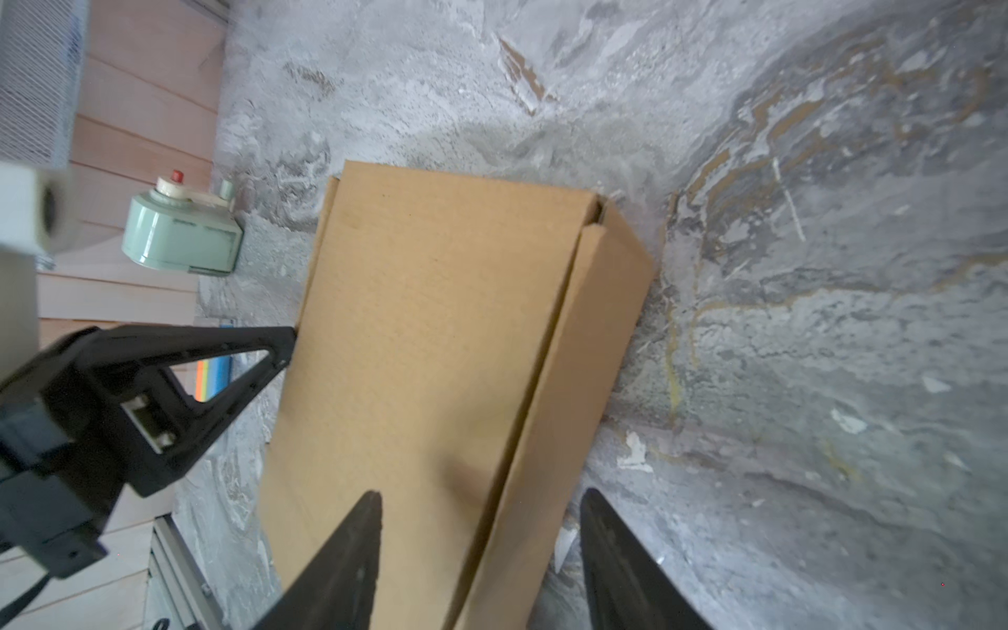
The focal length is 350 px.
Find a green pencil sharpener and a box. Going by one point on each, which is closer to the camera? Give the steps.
Green pencil sharpener: pixel (184, 232), depth ≈ 35.6 cm
Box: pixel (478, 290), depth ≈ 11.3 cm
Comparison: 11.3 < 35.6
Closer: box
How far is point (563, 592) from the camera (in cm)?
14.4
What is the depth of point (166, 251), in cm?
35.4
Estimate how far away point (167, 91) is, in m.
0.508
